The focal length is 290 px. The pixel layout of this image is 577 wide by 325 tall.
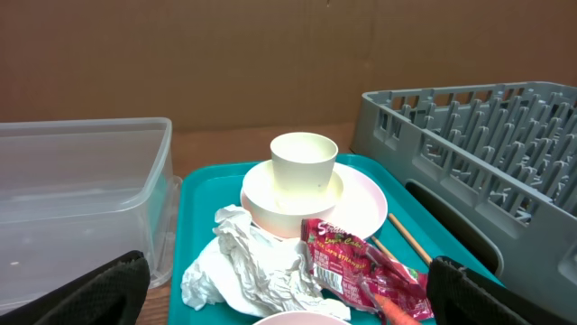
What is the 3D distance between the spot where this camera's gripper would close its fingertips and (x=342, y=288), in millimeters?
179

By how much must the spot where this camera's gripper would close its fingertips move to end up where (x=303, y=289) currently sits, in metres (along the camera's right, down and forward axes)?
(0.012, 0.067, 0.140)

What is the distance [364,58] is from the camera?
604 millimetres

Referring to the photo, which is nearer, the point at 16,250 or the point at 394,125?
the point at 16,250

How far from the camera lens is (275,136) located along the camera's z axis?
0.584 metres

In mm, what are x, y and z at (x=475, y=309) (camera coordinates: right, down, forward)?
(47, 36, 73)

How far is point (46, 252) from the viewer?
23.2cm

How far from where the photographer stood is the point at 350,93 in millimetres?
635

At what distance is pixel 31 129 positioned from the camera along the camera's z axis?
1.131ft

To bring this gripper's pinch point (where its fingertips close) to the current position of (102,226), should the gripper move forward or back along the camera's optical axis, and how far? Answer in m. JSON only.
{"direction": "forward", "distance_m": 0.131}

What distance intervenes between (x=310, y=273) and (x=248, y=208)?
0.114 meters

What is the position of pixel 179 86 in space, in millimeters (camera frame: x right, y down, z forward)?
(-203, -143, 542)

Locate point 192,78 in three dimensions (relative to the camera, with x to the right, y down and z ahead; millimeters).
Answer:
(-180, -156, 542)

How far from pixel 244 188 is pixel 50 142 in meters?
0.249

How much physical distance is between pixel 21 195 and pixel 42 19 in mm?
273

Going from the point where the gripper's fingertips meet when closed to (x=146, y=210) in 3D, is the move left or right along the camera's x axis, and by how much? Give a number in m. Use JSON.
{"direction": "left", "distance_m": 0.116}

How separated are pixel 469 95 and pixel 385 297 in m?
0.509

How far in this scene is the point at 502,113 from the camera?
59.4cm

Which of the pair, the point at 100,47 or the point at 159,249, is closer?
the point at 159,249

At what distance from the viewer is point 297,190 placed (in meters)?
0.321

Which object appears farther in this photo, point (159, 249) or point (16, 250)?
point (159, 249)

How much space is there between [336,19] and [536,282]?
49.5cm

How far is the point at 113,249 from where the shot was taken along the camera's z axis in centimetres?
24.4

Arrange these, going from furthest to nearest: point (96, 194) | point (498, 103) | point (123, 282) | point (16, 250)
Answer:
point (498, 103) > point (96, 194) > point (16, 250) > point (123, 282)

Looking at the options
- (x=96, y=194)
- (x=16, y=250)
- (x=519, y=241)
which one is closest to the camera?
(x=16, y=250)

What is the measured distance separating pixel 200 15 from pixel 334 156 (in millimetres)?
361

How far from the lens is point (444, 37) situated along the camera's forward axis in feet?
2.055
